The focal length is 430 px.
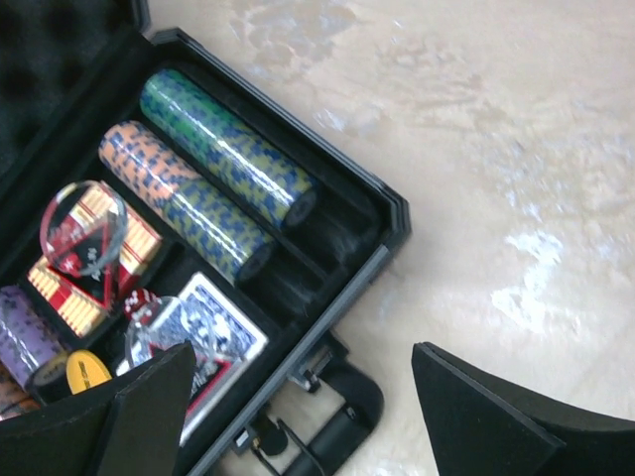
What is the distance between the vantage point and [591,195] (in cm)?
26.6

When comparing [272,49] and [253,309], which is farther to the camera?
[272,49]

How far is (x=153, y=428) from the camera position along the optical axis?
0.102m

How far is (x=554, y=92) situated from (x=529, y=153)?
0.044 meters

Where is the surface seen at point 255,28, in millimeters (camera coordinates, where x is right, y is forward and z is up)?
(-48, 333, 162)

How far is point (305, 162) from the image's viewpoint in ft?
0.882

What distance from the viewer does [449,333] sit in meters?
0.271

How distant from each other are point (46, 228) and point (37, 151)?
0.052 meters

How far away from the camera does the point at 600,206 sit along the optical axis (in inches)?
10.41

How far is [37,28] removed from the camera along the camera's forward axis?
27.1cm

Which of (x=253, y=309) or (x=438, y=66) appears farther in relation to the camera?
(x=438, y=66)

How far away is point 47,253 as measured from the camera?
0.290 m

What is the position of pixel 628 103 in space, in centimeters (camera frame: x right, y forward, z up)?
(19.4, 27.1, 8.4)

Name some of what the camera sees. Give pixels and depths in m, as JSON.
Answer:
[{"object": "red card deck", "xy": [95, 263], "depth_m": 0.284}, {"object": "yellow button", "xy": [87, 370], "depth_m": 0.285}, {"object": "blue card deck", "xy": [206, 328], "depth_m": 0.271}, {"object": "open black case", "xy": [378, 233], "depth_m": 0.251}, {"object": "handle", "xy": [333, 421], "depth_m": 0.257}]

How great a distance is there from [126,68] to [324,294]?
199 millimetres

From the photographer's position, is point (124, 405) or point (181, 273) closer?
point (124, 405)

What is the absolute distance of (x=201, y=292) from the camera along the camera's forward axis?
0.278 m
